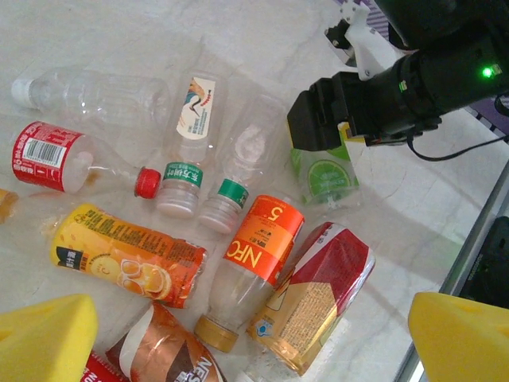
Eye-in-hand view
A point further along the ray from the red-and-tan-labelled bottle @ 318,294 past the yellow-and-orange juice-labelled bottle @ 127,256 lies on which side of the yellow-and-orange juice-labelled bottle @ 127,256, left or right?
Left
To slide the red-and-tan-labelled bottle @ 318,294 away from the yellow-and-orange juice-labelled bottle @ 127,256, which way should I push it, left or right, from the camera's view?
Right
